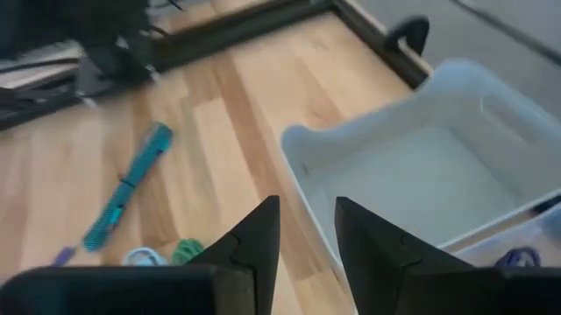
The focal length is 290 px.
Along the gripper's pointing direction, the white bin @ (444, 161) lies ahead of the fingertips by 6.7 inches.
The horizontal offset in the image from the tool tip to the white bin @ (444, 161) is 6.0 inches to the right.
